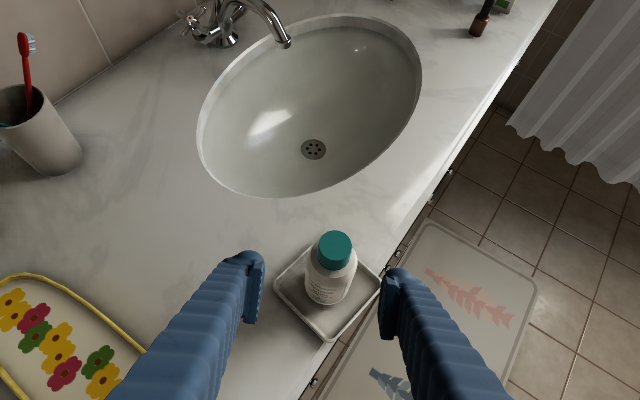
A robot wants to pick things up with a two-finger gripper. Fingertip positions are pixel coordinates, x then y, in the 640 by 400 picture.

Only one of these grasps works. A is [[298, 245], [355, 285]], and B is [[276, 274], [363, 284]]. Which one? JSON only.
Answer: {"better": "A", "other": "slips"}

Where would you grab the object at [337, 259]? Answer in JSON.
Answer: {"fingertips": [[298, 253], [364, 270]]}

